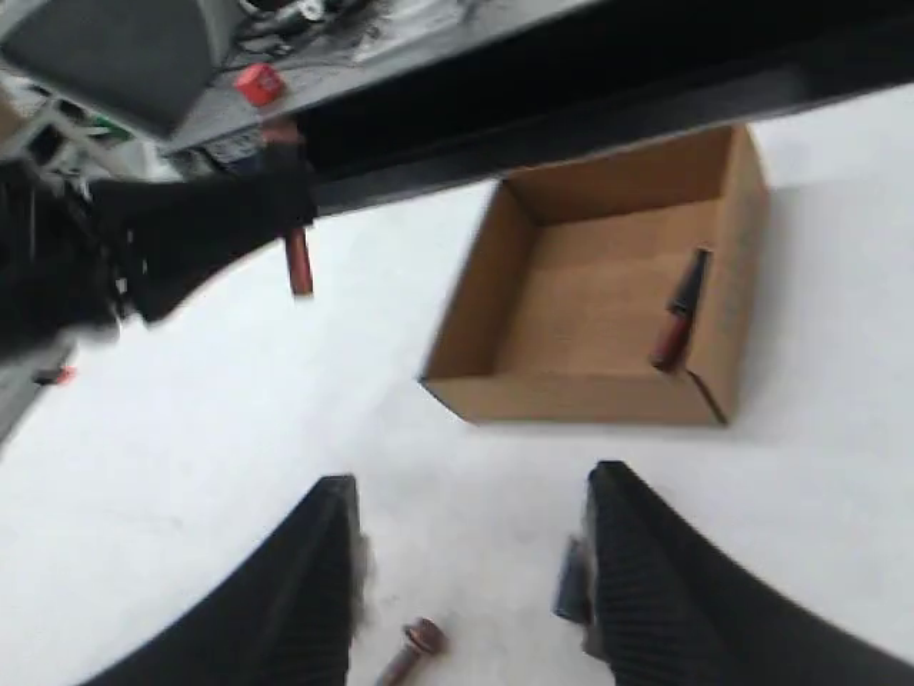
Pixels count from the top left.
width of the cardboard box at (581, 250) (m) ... 0.156
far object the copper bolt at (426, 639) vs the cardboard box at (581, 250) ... cardboard box
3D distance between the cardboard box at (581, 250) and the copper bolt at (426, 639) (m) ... 0.237
